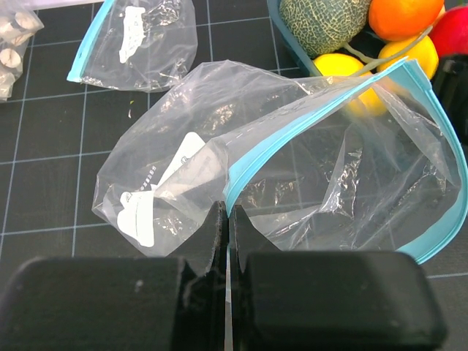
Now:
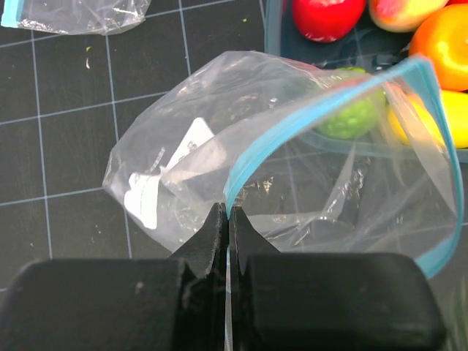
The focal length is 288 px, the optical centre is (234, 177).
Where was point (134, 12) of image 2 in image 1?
[176, 77]
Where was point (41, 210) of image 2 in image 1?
[68, 239]
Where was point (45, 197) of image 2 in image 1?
[74, 226]
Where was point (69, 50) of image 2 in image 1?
[115, 102]
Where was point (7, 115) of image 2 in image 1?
[52, 152]
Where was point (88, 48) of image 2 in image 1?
[131, 102]
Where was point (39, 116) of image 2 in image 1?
[81, 154]
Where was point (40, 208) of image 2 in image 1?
[68, 237]
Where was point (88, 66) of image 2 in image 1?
[129, 116]
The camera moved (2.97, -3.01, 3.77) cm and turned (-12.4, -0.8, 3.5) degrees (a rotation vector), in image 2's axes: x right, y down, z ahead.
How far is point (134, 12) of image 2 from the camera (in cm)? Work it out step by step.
Match in image 1: (176, 77)
Lens distortion: small
With the camera's turn undone = (176, 77) rotated by (12.4, 0.8, -3.5) degrees = (166, 5)
Parallax in x = 166 - 134 = 32 px
Pixels from centre = 166 - 234 = -68 px
Depth = (focal length × move right - pixels from centre × move ahead) / parallax = (288 × 2.97 - (-68) × 3.77) / 32 = (855.36 - (-256.36)) / 32 = 1111.72 / 32 = 34.7 cm
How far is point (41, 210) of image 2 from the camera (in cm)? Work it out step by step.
Match in image 1: (68, 239)
Lens distortion: small
With the camera's turn undone = (68, 239) rotated by (12.4, 0.8, -3.5) degrees = (80, 185)
Parallax in x = 80 - 41 = 39 px
Pixels from centre = 80 - 234 = -154 px
Depth = (focal length × move right - pixels from centre × move ahead) / parallax = (288 × 2.97 - (-154) × 3.77) / 39 = (855.36 - (-580.58)) / 39 = 1435.94 / 39 = 36.8 cm
